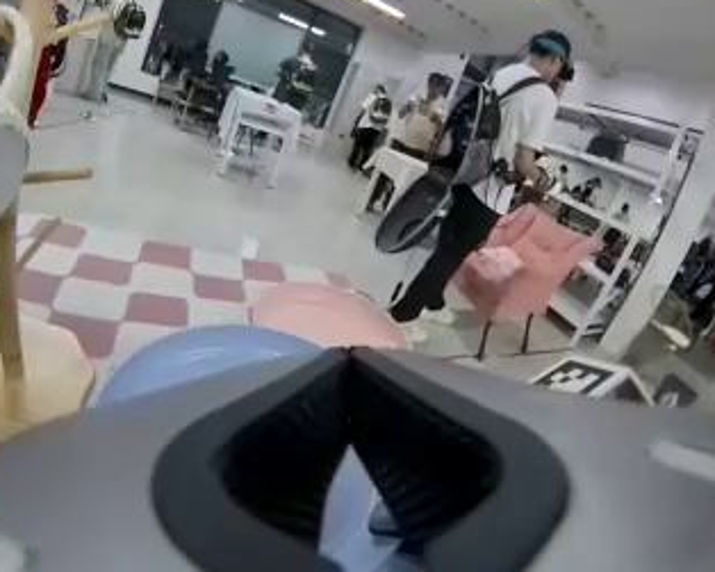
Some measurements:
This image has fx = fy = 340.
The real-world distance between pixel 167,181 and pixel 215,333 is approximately 2.5 m.
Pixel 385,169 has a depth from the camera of 3.0 m.
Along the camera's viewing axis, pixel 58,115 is 2.3 m out.
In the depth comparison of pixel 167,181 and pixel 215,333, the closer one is pixel 215,333.
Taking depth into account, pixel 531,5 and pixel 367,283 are 3.5 m apart.
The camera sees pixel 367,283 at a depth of 2.2 m.
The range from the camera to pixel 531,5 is 2.7 m.
